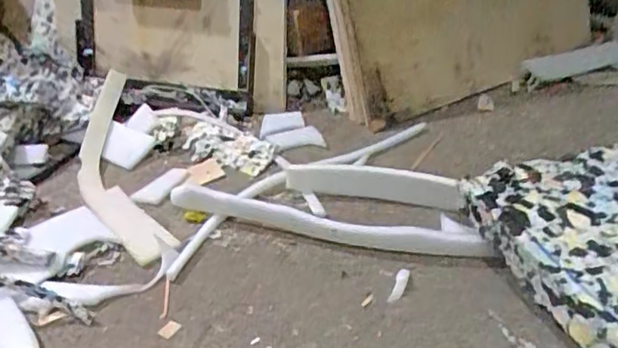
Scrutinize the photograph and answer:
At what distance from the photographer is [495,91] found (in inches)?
40.59

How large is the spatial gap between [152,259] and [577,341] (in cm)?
47.8

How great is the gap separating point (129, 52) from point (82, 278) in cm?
52.7

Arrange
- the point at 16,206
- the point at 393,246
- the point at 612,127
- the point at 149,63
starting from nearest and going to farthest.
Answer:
the point at 393,246, the point at 16,206, the point at 612,127, the point at 149,63

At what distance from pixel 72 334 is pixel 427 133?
58.2 centimetres

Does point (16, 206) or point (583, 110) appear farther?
point (583, 110)

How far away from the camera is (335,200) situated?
2.644 ft

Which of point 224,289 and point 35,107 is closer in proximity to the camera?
point 224,289

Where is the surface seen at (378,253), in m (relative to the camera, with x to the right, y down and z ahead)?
(0.082, 0.094, 0.682)

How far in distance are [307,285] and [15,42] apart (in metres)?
0.93

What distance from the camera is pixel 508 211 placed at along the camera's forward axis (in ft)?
1.95

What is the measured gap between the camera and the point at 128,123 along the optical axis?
3.335 feet

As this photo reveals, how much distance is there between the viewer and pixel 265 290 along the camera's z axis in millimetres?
658

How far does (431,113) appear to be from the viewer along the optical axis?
973 mm

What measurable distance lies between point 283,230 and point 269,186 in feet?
0.42

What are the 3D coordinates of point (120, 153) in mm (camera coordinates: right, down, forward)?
(-336, -37, 1032)

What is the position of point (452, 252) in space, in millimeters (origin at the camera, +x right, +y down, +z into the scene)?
(164, 89, 659)

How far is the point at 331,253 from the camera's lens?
27.54 inches

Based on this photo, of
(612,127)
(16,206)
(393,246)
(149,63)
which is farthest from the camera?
(149,63)

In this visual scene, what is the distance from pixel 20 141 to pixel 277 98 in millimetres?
453

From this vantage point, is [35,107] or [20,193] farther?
[35,107]

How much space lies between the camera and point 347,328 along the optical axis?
583 millimetres

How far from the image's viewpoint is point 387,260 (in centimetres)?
67.4
